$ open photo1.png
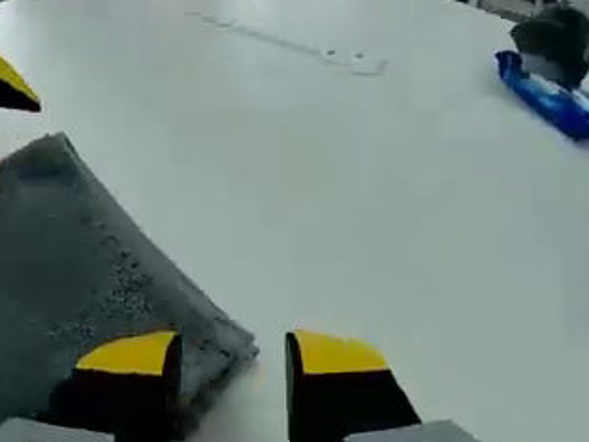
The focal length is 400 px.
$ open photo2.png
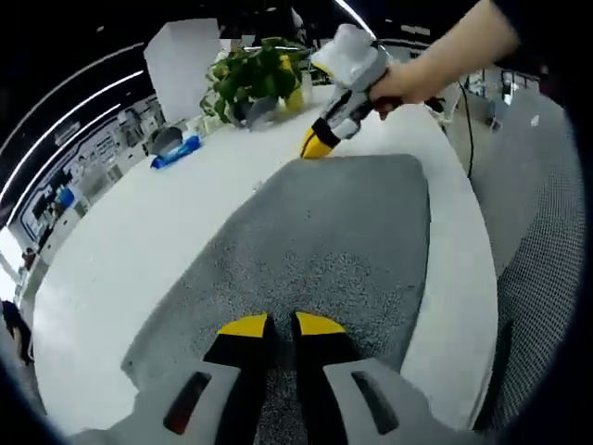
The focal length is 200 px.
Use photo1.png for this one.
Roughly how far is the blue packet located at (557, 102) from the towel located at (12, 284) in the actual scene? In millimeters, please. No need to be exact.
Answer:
518
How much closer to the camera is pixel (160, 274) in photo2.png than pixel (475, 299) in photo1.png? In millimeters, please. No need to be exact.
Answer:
30
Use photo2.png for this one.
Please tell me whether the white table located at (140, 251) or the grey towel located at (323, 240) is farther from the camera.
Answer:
white table
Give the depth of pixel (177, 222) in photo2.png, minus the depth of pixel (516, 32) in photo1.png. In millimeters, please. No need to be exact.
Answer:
-142
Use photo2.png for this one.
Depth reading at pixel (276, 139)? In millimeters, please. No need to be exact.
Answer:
403
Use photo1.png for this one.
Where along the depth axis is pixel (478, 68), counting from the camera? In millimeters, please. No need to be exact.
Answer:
474
